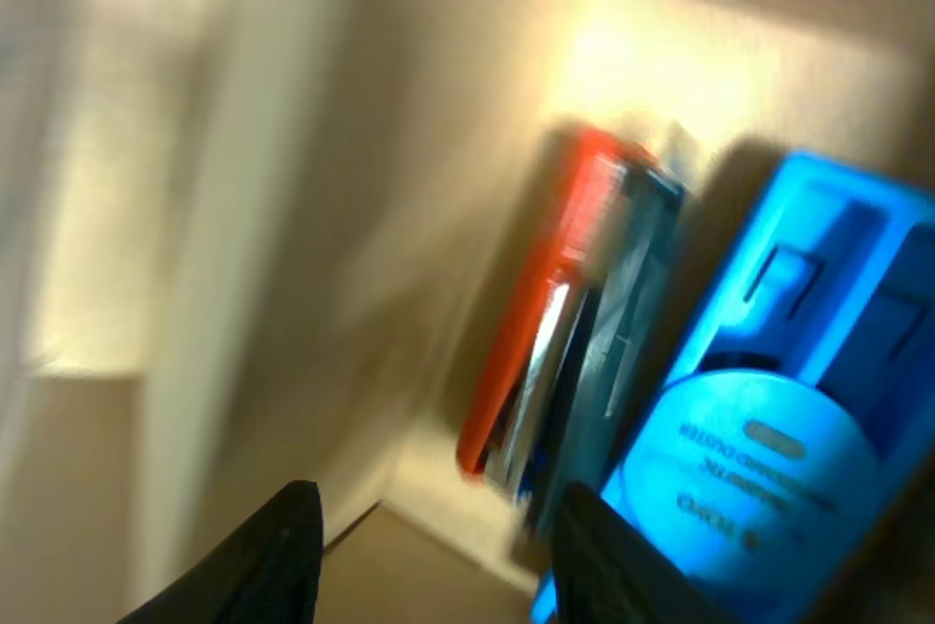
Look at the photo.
the blue case @ (821, 383) left-right offset from the gripper axis (m): right by 0.090
the blue case @ (821, 383) along-axis offset from fingertips (m): 0.037
